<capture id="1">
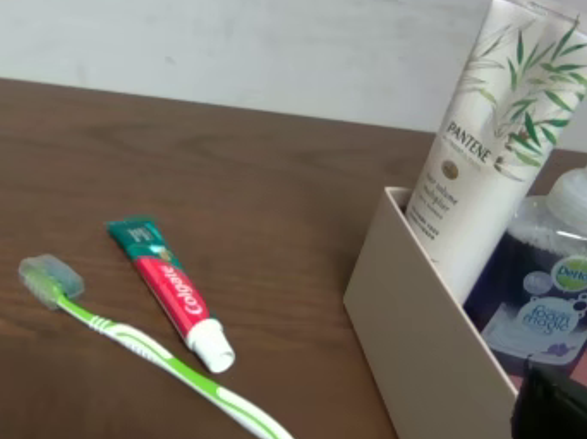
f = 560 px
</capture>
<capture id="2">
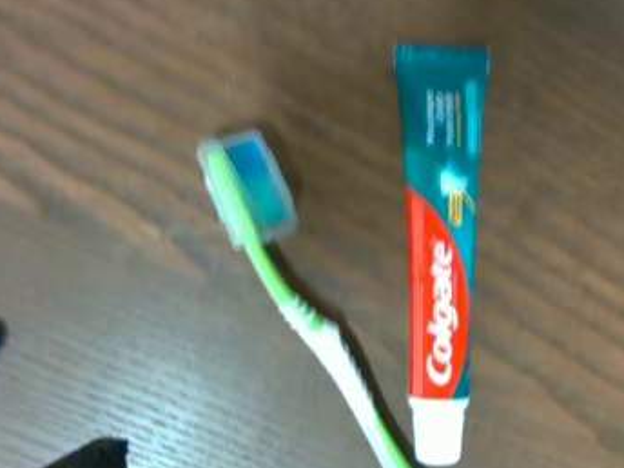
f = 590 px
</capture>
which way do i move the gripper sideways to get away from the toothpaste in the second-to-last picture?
right

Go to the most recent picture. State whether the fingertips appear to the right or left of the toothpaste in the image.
left

